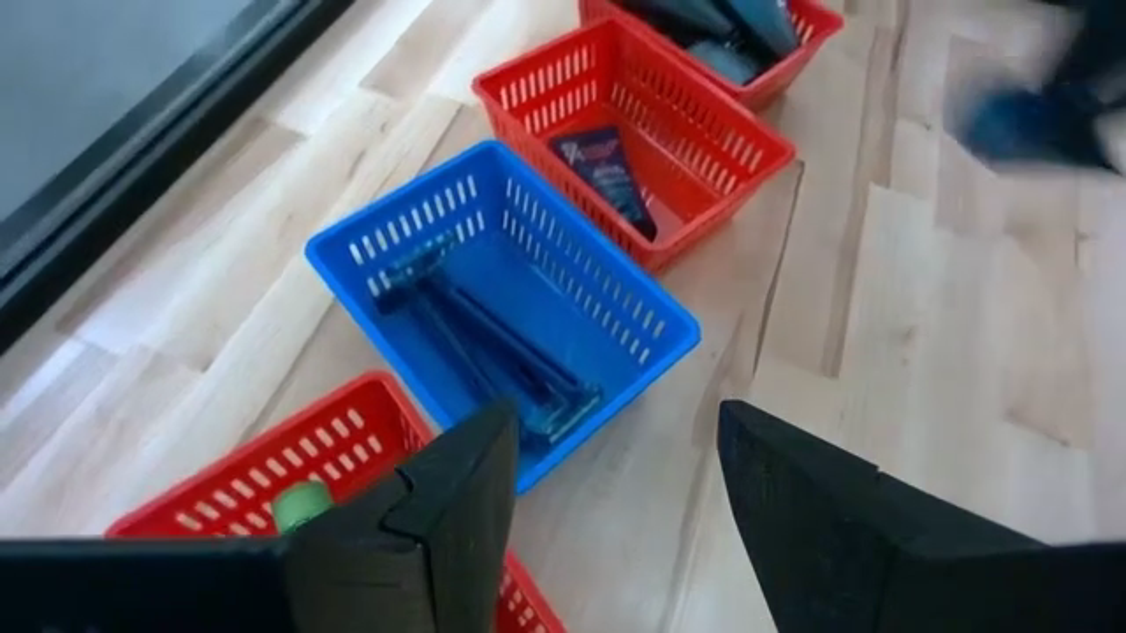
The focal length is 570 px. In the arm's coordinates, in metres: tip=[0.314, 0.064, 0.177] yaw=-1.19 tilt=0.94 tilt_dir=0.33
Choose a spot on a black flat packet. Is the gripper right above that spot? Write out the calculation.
Black flat packet: pixel (606, 176)
Spot straight below the gripper: (564, 581)
Offset right in the image: about 0.023 m
Offset up in the image: about 0.227 m
Image right, in the arm's axes = (cos(yaw), sin(yaw)) = (cos(-1.19), sin(-1.19)) = (0.372, -0.928)
Image up, in the arm's axes = (-sin(yaw), cos(yaw)) = (0.928, 0.372)
Move = offset right * image right + offset up * image up = 0.023 * (0.372, -0.928) + 0.227 * (0.928, 0.372) = (0.219, 0.063) m
Goal = tip + move = (0.314, 0.064) + (0.219, 0.063) = (0.533, 0.127) m
Distance to move = sqrt(0.219^2 + 0.063^2) = 0.228 m
Lined up (within 0.02 m)? 0.228 >= 0.02, so no
